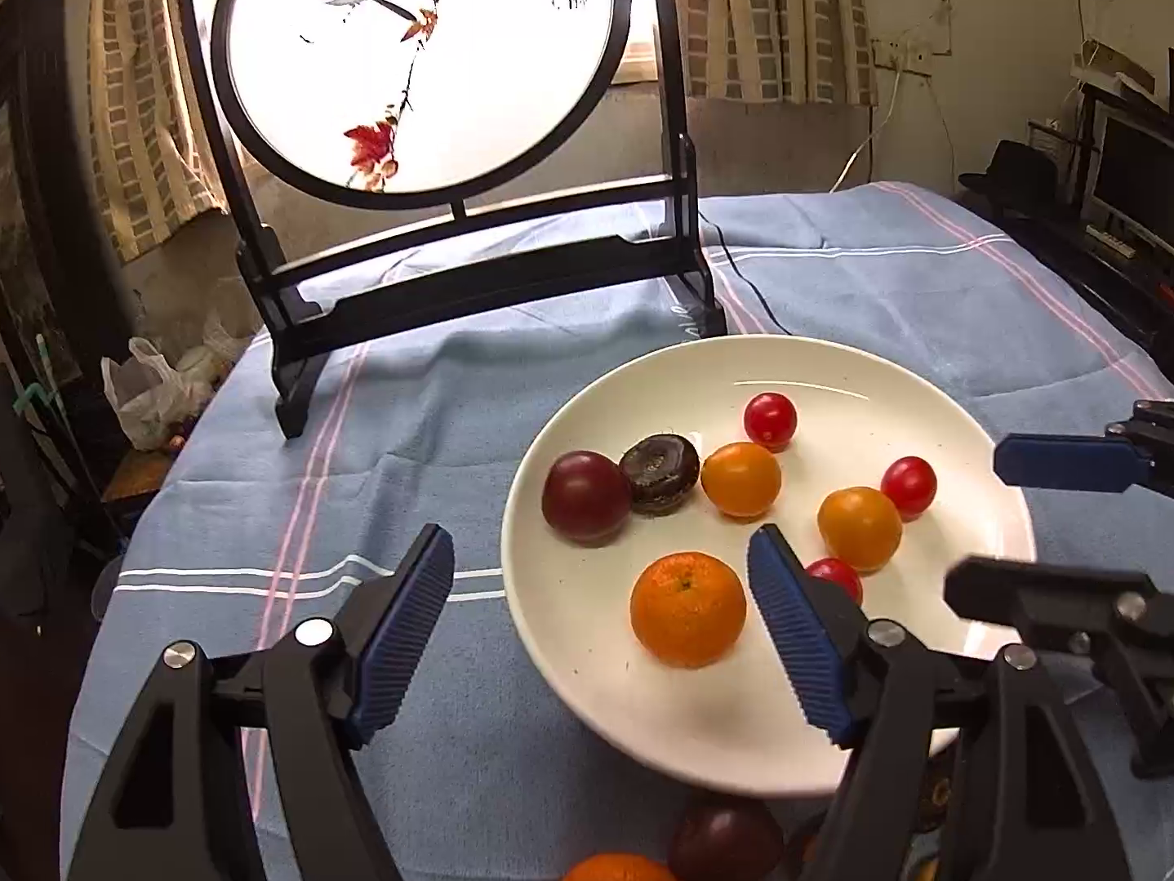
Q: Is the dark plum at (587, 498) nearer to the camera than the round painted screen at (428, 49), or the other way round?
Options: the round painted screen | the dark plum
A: the dark plum
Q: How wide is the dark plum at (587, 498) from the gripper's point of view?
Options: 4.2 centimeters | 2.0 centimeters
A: 4.2 centimeters
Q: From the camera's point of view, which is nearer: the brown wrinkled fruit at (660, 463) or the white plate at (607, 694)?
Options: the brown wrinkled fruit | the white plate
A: the white plate
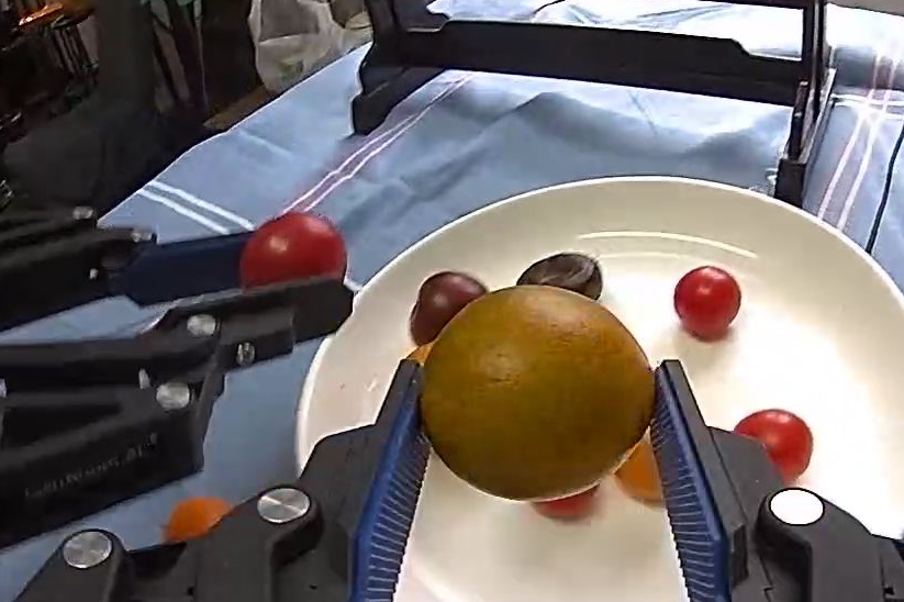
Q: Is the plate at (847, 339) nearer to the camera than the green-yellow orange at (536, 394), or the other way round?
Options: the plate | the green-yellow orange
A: the green-yellow orange
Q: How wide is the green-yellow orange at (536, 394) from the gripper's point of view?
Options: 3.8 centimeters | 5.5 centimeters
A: 3.8 centimeters
